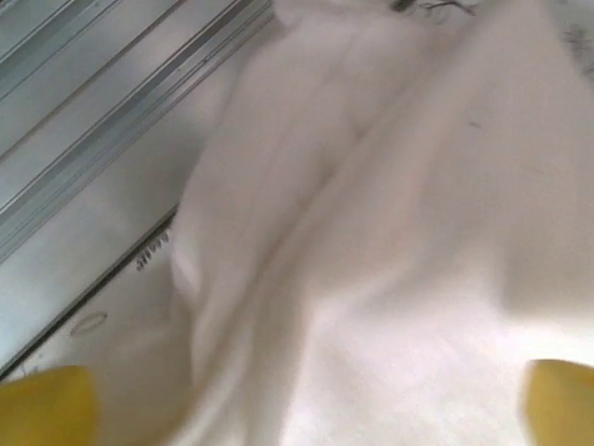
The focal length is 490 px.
I'm trying to figure out if the spot at <35, 90> or the spot at <51, 411> is closer to the camera. Which?
Answer: the spot at <51, 411>
Do you think the spot at <141, 437> or the spot at <220, 90> is closer to the camera?
Answer: the spot at <141, 437>
Where along the depth axis is the spot at <113, 256>, counting from the camera? Measure in meters.
Answer: 0.117 metres
distance camera the spot at <84, 49>
Measure in meters.
Answer: 0.117 metres
